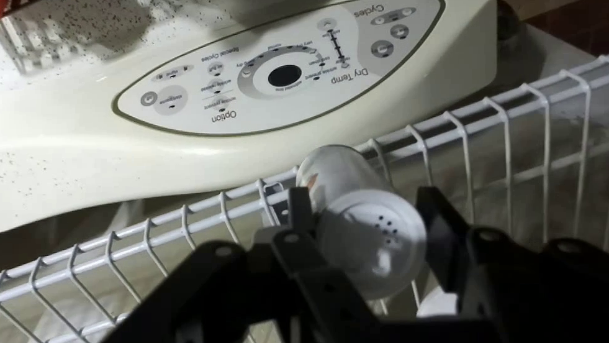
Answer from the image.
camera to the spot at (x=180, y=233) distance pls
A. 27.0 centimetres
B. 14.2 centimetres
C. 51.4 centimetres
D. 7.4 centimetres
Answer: A.
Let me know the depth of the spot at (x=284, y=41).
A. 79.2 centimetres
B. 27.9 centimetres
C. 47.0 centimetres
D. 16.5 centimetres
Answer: C.
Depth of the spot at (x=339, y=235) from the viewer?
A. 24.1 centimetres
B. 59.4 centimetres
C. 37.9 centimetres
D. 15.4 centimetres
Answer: D.
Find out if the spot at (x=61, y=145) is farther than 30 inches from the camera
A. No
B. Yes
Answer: A.
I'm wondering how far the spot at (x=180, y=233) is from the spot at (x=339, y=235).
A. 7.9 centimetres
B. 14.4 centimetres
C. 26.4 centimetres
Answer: B.
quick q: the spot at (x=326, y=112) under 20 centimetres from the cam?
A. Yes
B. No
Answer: B.
